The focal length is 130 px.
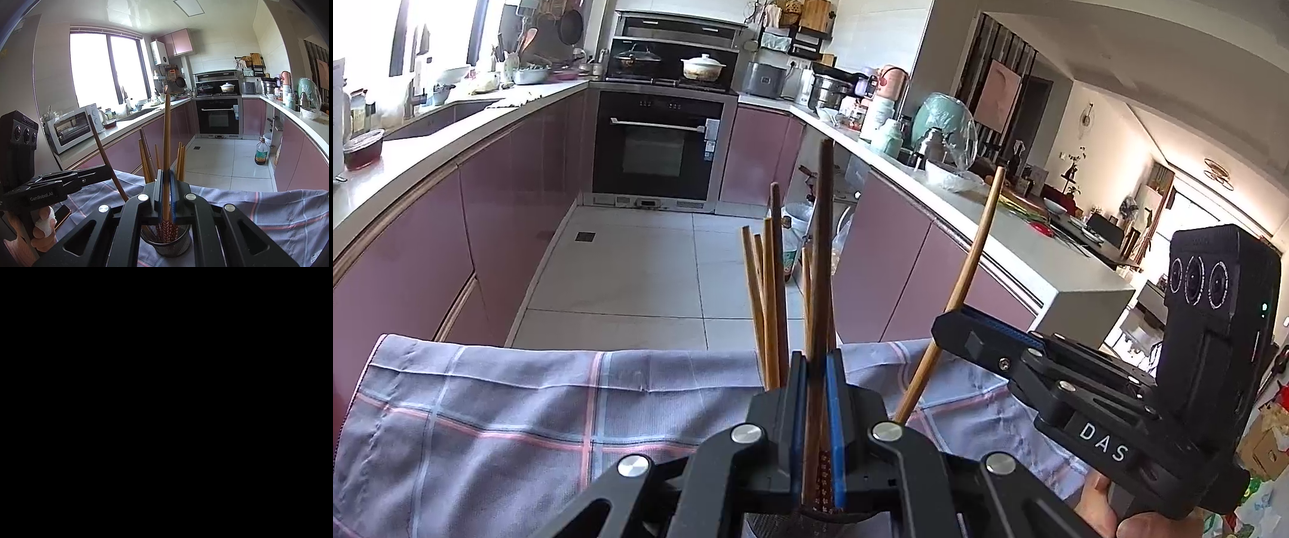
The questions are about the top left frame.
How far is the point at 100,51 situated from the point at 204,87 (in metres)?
1.823

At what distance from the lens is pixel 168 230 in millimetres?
182

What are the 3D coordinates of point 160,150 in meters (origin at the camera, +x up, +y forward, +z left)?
(-0.095, 1.357, 0.055)

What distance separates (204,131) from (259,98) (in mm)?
1199

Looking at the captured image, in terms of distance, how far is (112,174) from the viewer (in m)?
0.142

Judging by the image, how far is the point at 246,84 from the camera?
5.304 ft

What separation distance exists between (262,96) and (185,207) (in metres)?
2.003

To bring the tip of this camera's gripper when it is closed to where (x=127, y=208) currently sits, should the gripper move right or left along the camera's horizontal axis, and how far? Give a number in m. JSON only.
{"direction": "left", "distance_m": 0.024}

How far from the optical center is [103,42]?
1.215m

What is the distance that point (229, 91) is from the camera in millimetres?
1880

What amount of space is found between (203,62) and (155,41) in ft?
3.486

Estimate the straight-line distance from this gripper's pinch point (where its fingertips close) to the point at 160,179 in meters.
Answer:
0.030

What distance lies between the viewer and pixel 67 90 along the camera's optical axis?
0.898 meters

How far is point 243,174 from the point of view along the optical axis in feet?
4.070

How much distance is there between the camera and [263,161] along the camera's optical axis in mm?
1244

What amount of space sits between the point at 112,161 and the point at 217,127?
6.238 ft

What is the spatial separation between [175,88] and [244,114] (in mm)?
1471

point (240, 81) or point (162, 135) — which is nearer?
point (162, 135)

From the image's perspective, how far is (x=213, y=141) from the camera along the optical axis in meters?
2.177

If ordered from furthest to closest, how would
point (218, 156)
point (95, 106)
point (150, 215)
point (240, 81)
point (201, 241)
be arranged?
point (240, 81) → point (218, 156) → point (95, 106) → point (150, 215) → point (201, 241)

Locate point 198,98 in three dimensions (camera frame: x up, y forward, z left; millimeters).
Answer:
(766, 2073, -574)

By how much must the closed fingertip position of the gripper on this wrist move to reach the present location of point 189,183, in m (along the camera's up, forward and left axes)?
(-0.430, 1.221, -0.269)

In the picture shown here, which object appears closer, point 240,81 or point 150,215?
point 150,215

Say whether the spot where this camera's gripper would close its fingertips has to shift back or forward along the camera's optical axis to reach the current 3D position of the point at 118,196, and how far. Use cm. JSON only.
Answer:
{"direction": "forward", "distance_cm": 24.1}

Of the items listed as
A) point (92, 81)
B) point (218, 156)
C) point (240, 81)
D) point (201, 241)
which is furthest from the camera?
point (240, 81)

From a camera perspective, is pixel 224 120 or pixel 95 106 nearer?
pixel 95 106

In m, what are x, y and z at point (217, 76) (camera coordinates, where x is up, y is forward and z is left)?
(1.305, 2.113, -1.034)
